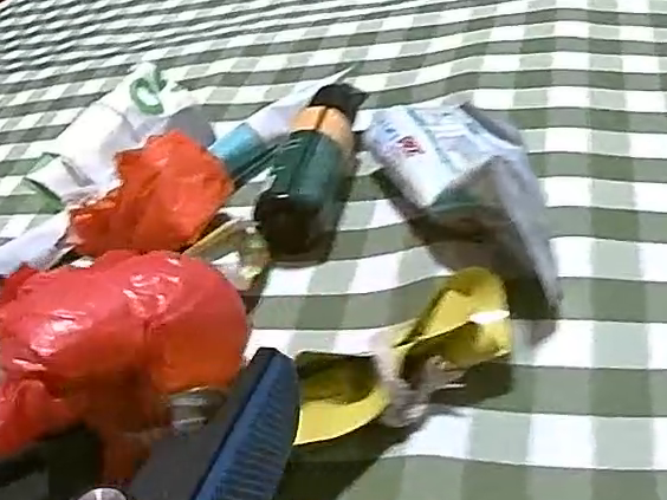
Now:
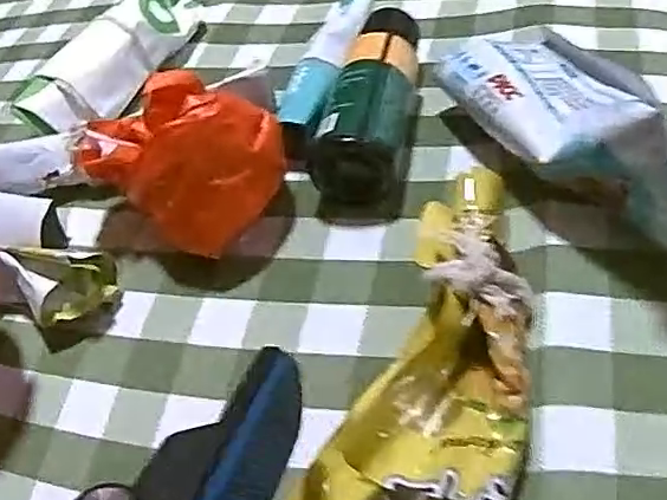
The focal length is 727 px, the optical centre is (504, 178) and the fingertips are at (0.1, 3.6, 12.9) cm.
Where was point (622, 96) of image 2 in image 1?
[508, 147]
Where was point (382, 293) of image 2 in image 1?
[307, 319]
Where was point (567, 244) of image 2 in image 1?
[454, 274]
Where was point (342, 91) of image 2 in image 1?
[279, 157]
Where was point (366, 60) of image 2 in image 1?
[302, 131]
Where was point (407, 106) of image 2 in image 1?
[340, 168]
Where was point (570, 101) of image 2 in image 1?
[467, 154]
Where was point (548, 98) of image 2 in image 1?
[446, 153]
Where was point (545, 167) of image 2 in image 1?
[431, 210]
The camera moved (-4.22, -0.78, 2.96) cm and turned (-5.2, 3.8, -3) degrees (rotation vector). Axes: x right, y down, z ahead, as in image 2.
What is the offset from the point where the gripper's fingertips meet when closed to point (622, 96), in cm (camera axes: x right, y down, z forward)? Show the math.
In image 1: (508, 147)
Lens distortion: small
Without the rotation = (508, 147) rotated by (5.2, -3.8, 3) degrees = (463, 79)
Shift in x = 463 - 622 = -159 px
Pixels from centre = 463 - 504 = -41 px
Depth = (focal length * move right - pixels from centre * move ahead) / shift = (727 * (-4.22) - (-41) * 2.96) / (-159) = (-3067.94 - (-121.36)) / (-159) = -2946.58 / (-159) = 18.5 cm
Right of the camera = (x - centre x) * depth / focal length = (622 - 504) * 18.5 / 727 = 3.0 cm
Down from the camera = (y - centre y) * depth / focal length = (96 - 178) * 18.5 / 727 = -2.1 cm
Offset = (right, down, depth) - fingertips = (3.0, -2.1, 18.5) - (0.1, 3.6, 12.9) = (2.9, -5.7, 5.6) cm
Would the fingertips close on that exact spot? no
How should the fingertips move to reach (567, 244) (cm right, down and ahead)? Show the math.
In image 1: (454, 274)
Lens distortion: small
Without the rotation = (454, 274) rotated by (5.2, -3.8, 3) degrees = (403, 204)
Shift in x = 403 - 567 = -164 px
Pixels from centre = 403 - 504 = -101 px
Depth = (focal length * move right - pixels from centre * move ahead) / shift = (727 * (-4.22) - (-101) * 2.96) / (-164) = (-3067.94 - (-298.96)) / (-164) = -2768.98 / (-164) = 16.9 cm
Right of the camera = (x - centre x) * depth / focal length = (567 - 504) * 16.9 / 727 = 1.5 cm
Down from the camera = (y - centre y) * depth / focal length = (244 - 178) * 16.9 / 727 = 1.5 cm
Offset = (right, down, depth) - fingertips = (1.5, 1.5, 16.9) - (0.1, 3.6, 12.9) = (1.4, -2.1, 4.0) cm
Would the fingertips close on that exact spot? no
